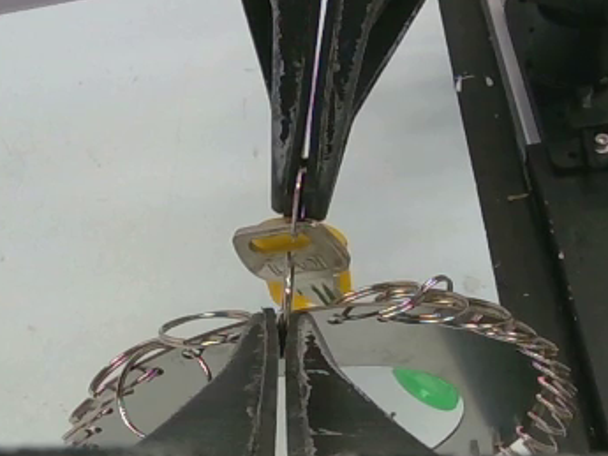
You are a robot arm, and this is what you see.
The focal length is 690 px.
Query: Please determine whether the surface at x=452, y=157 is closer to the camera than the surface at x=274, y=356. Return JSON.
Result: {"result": false}
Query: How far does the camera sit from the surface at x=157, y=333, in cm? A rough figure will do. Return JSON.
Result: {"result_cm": 46}
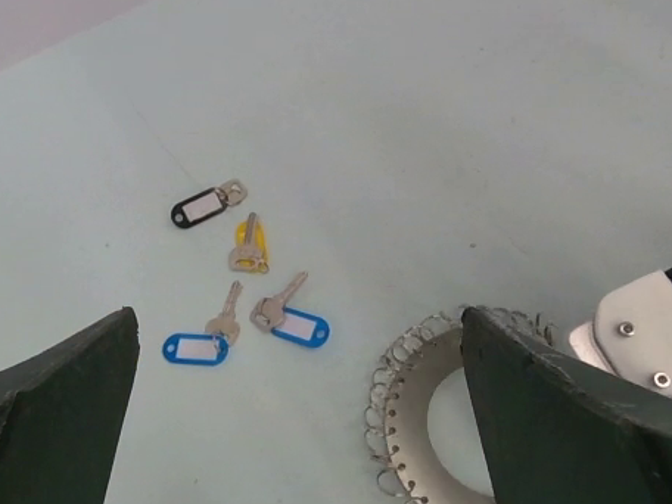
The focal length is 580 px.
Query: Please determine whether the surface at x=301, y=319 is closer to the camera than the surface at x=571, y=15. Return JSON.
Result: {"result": true}
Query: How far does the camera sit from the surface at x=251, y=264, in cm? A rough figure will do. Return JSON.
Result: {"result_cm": 44}
